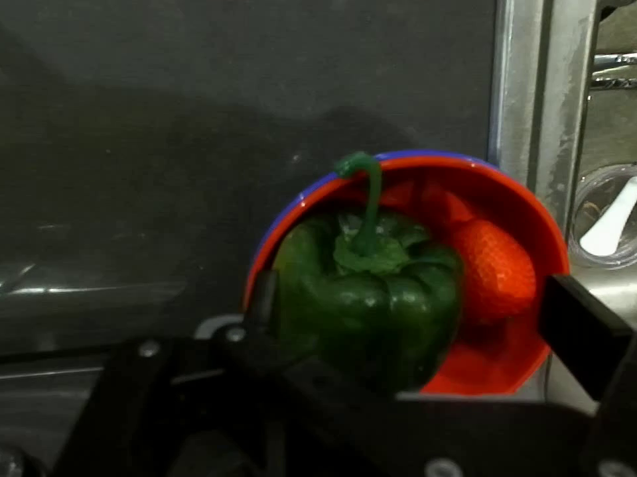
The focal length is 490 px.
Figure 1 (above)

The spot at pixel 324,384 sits 3.5 in from the camera.
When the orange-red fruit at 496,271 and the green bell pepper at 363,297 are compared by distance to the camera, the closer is the green bell pepper.
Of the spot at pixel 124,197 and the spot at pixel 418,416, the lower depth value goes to the spot at pixel 418,416.
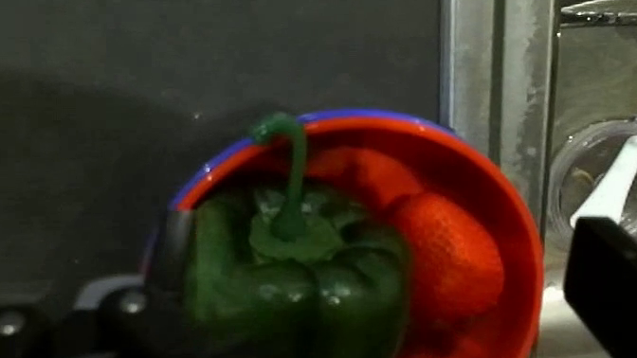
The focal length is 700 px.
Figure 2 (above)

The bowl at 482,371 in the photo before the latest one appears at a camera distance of 8.5 in.
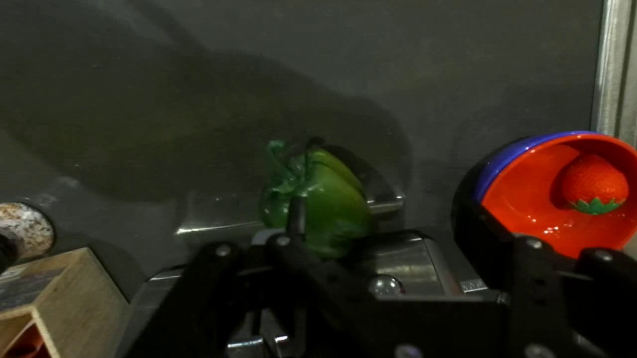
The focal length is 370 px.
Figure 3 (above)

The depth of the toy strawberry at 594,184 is 12.3 in.
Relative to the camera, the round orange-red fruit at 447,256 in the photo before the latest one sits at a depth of 9.4 in.
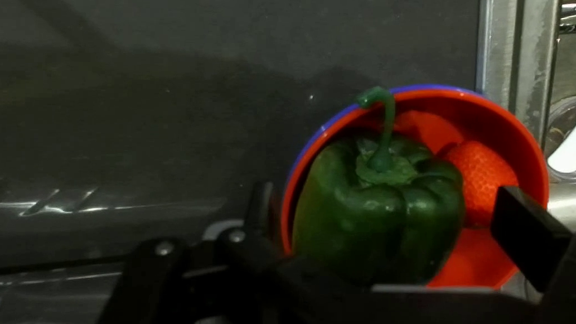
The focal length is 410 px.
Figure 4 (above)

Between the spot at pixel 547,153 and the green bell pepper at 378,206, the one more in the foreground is the green bell pepper at 378,206.
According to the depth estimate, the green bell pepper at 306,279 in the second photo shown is 7.6 in from the camera.
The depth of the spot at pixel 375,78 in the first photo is 8.6 in.
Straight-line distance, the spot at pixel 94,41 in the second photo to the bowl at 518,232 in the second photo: 6.3 in.
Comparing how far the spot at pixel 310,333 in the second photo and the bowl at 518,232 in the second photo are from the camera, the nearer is the spot at pixel 310,333 in the second photo.
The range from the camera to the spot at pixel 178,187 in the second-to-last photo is 13.9 in.
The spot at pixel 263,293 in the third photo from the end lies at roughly 7.4 in from the camera.
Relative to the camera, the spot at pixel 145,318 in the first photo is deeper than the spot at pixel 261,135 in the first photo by 1.4 in.
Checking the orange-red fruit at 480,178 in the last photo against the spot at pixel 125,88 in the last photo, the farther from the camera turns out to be the spot at pixel 125,88 in the last photo.
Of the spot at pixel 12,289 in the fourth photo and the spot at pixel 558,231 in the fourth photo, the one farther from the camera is the spot at pixel 12,289 in the fourth photo.
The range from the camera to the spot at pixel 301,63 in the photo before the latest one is 12.0 in.
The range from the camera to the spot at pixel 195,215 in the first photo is 9.4 in.
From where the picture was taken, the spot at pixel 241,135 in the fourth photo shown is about 9.7 in away.
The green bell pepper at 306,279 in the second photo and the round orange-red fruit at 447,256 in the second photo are 2.6 in apart.
